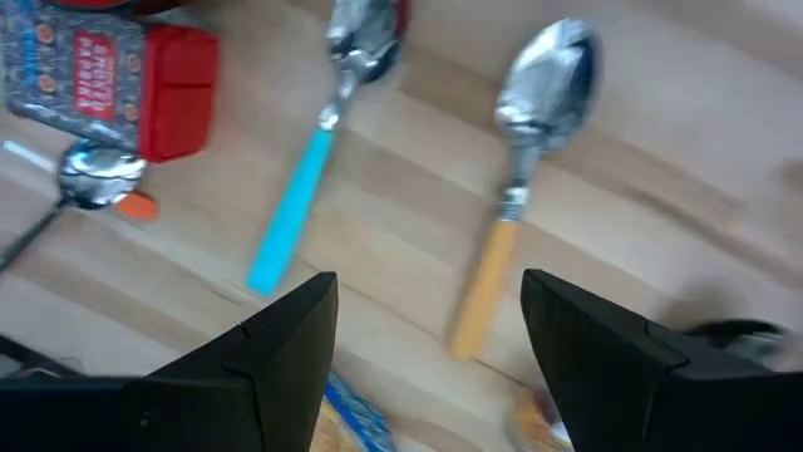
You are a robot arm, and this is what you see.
How far to the left or right of where the gripper is pointing is the orange-handled spoon at (x=515, y=215)?
A) right 5 cm
B) left 5 cm
Answer: A
Is the teal-handled spoon at (x=295, y=206) on the gripper's right or left side?
A) right
B) left
Answer: B
Estimate how much forward motion is left before the fingertips draw even with the orange-handled spoon at (x=515, y=215).
A) 11 cm
B) 16 cm
Answer: A
The teal-handled spoon at (x=295, y=206) — depth?
A) 16 cm
B) 23 cm
Answer: B
